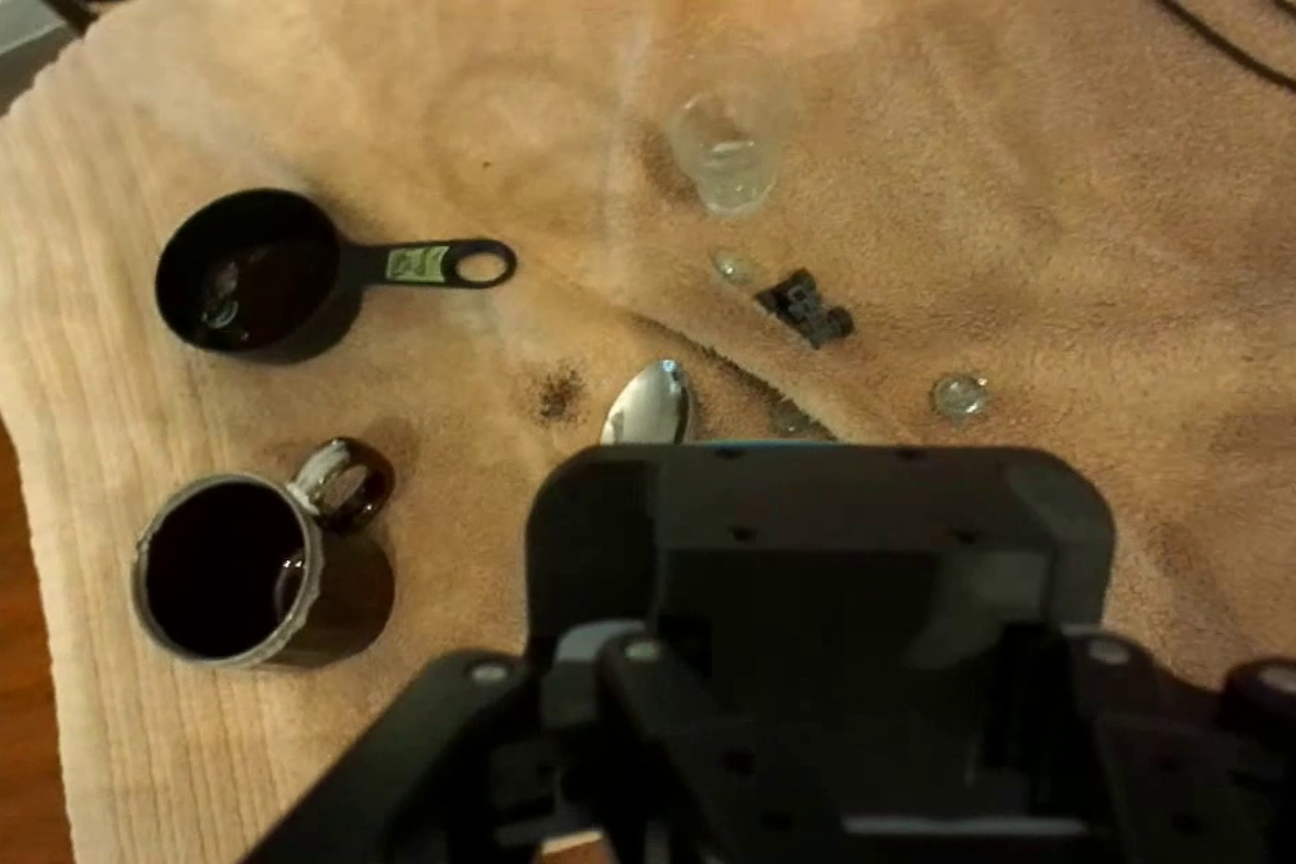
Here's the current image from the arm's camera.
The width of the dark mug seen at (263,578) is 96 millimeters.
